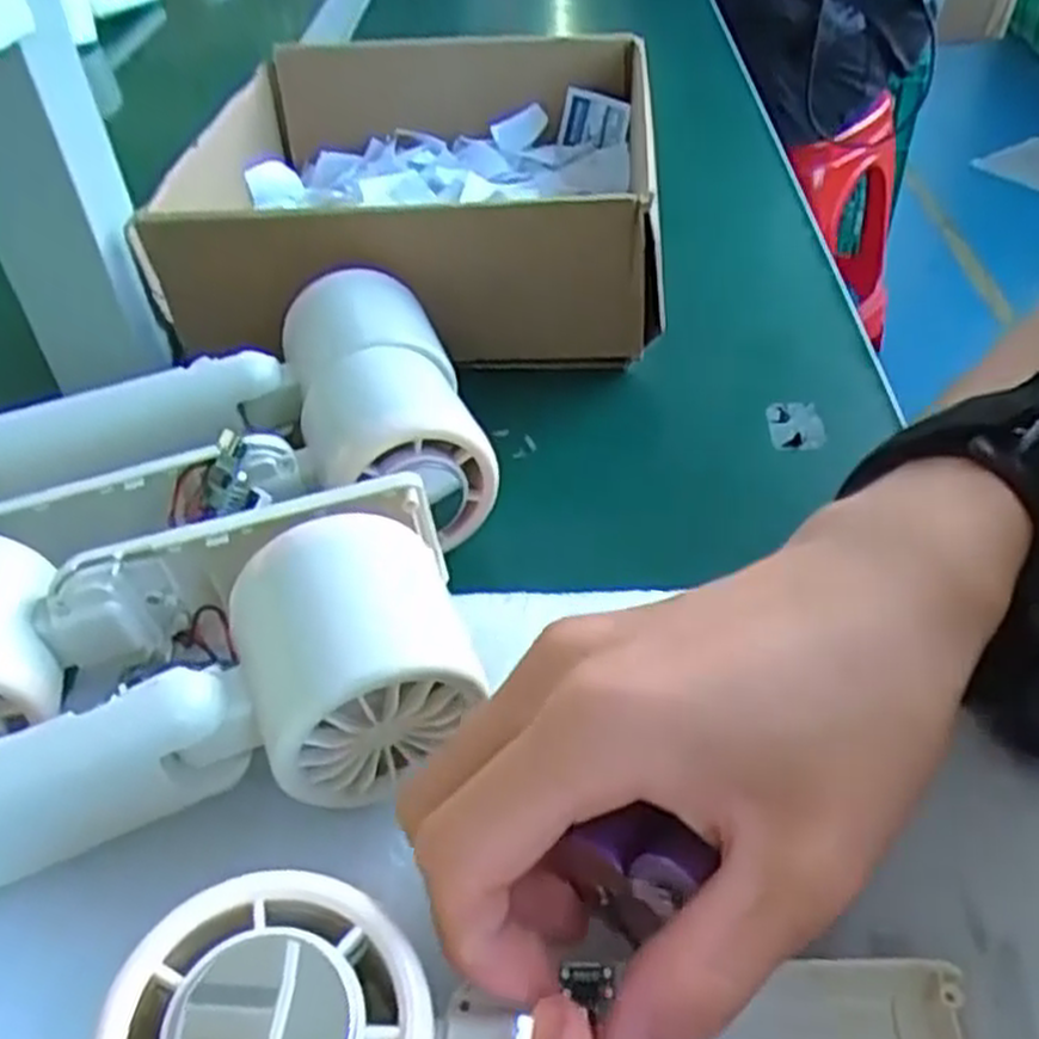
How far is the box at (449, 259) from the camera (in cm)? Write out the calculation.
Edges: (130, 222), (658, 208)
Real span ≈ 25.5 cm
Span in pixels = sqrt((658 - 130)^2 + (222 - 208)^2) = 528 px
Focal length ≈ 960 px
Depth = focal length * real span / span in pixels = 960 * 25.5 / 528 = 46.4 cm
